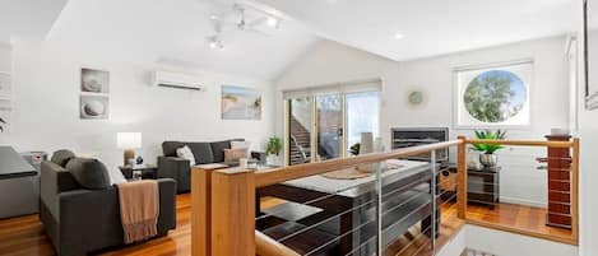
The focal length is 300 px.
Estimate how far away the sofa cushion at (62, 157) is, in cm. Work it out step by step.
Endpoints: (50, 160), (75, 155)
Actual span ≈ 26.7 cm
Span in the image = √((75 - 50)² + (160 - 155)²) = 25 px
Depth = focal length · actual span / span in the image = 300 · 26.7 / 25 = 320.4 cm
